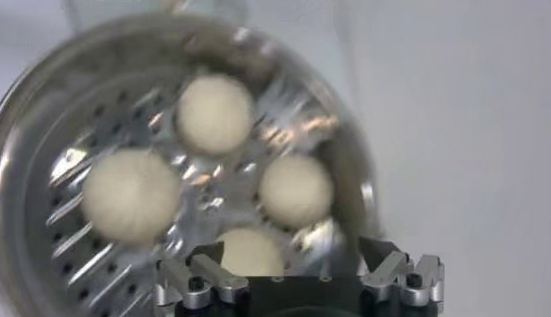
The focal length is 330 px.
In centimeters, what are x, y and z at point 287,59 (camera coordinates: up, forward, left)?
(9.6, 32.7, -1.2)

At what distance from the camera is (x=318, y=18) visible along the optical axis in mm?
717

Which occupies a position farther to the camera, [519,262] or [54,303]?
[519,262]

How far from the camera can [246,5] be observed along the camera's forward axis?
64.2 cm

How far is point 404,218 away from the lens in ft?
1.823

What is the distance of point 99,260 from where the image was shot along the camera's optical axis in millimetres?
255

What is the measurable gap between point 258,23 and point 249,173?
1.322ft

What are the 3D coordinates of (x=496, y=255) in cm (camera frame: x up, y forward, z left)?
(-12.6, 42.1, -28.9)

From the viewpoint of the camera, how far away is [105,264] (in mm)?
256

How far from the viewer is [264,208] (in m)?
0.326

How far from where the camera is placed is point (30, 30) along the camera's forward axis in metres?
0.465

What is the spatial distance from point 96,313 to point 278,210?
16.7cm

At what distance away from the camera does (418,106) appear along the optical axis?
0.553 m

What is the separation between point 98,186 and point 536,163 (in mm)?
472

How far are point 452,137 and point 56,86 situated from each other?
0.497m

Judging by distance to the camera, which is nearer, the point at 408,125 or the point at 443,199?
the point at 443,199

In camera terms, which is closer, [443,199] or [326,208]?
[326,208]

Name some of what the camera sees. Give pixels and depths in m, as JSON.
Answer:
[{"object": "steamer", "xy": [15, 160], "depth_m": 0.231}, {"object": "baozi", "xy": [214, 113], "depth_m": 0.304}]
